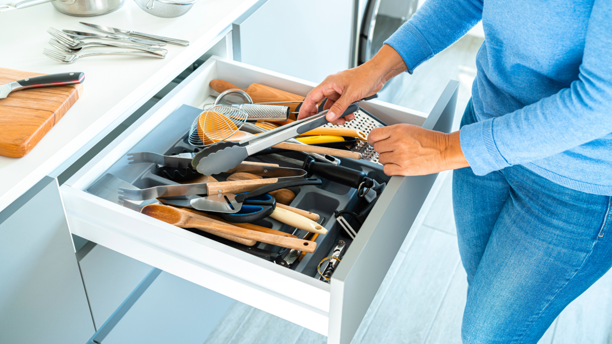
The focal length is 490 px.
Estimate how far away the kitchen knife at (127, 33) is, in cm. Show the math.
Edges: (82, 24), (189, 43)
Physical size across the view ≈ 21.9 cm
Size in pixels = √((189 − 82)² + (43 − 24)²) = 109 px
Distance from the camera = focal length × physical size / size in pixels = 490 × 21.9 / 109 = 98.4 cm
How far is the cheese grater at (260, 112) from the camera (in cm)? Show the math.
Edges: (232, 106), (289, 108)
Physical size across the view ≈ 11.6 cm
Size in pixels = √((289 − 232)² + (108 − 106)²) = 57 px
Distance from the camera = focal length × physical size / size in pixels = 490 × 11.6 / 57 = 99.7 cm
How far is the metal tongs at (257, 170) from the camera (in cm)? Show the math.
Edges: (127, 155), (302, 174)
Physical size across the view ≈ 30.8 cm
Size in pixels = √((302 − 127)² + (174 − 155)²) = 176 px
Distance from the camera = focal length × physical size / size in pixels = 490 × 30.8 / 176 = 85.8 cm
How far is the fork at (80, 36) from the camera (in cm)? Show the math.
Edges: (47, 31), (163, 45)
Physical size across the view ≈ 23.2 cm
Size in pixels = √((163 − 47)² + (45 − 31)²) = 117 px
Distance from the camera = focal length × physical size / size in pixels = 490 × 23.2 / 117 = 97.2 cm
